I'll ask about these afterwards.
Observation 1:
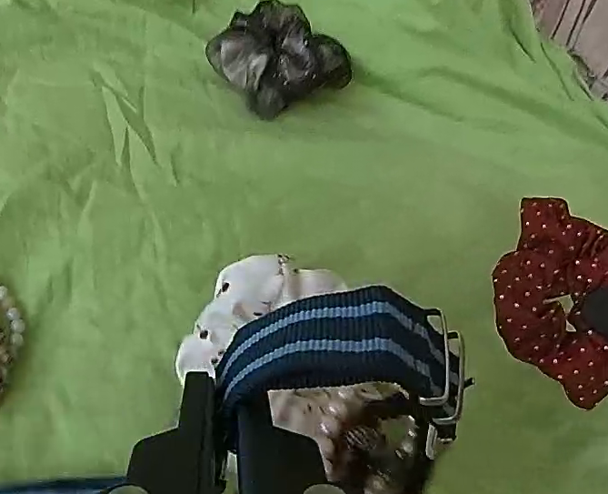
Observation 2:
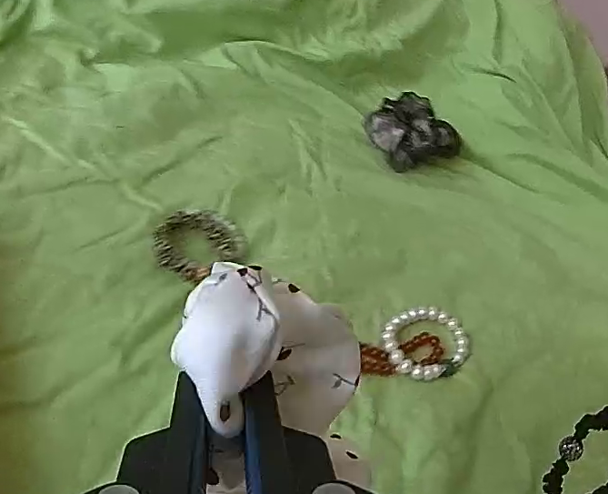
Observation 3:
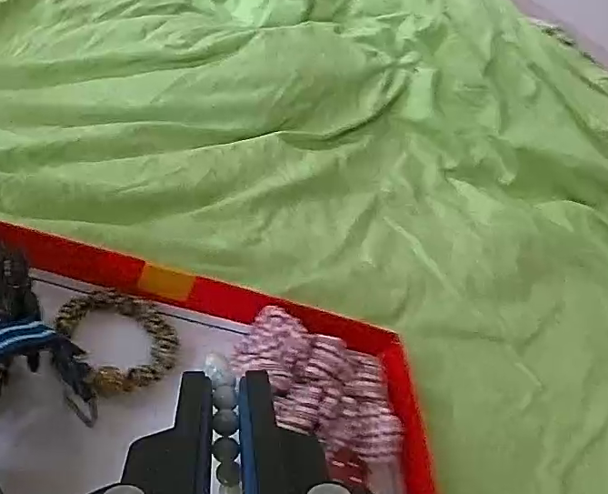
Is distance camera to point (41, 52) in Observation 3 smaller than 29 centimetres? no
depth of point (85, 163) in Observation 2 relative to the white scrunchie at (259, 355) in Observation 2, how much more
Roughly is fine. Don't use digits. thirty centimetres
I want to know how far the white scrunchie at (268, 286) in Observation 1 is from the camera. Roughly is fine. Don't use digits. twenty-one centimetres
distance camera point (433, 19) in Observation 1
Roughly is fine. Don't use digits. forty-four centimetres
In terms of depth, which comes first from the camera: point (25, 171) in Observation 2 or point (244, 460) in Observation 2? point (244, 460) in Observation 2
